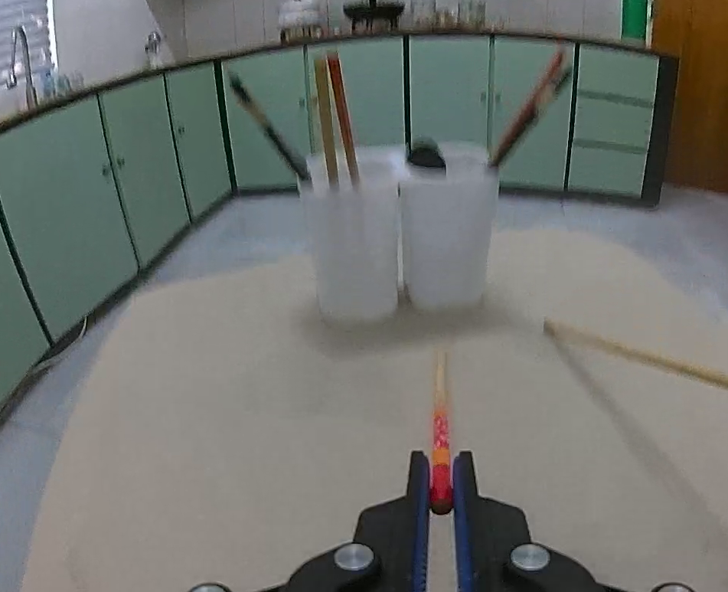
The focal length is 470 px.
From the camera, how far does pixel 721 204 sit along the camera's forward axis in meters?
2.056

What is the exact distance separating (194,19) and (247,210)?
146.9 centimetres

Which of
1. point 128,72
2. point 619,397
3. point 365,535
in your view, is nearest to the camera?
point 365,535

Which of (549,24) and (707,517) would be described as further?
(549,24)

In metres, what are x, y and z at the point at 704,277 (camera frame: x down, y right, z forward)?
(-0.103, 1.215, 1.377)

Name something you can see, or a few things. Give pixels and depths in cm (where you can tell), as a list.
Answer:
- beige table (208, 448): 28.5 cm
- chopstick (440, 413)

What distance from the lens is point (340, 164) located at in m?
0.306

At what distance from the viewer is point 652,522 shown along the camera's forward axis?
195 millimetres

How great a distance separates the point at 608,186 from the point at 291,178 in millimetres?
1550

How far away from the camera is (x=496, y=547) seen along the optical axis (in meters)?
0.078

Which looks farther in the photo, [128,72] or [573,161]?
[128,72]

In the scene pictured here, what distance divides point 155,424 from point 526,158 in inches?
80.01

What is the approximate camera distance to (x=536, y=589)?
0.208ft

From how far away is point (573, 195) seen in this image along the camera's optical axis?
6.617 feet

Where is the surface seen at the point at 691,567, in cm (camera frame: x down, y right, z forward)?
(13.6, 16.3, 16.6)

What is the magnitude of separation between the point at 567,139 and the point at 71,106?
1.981 m

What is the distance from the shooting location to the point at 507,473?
0.242 meters

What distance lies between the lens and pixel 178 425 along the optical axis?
0.305 m
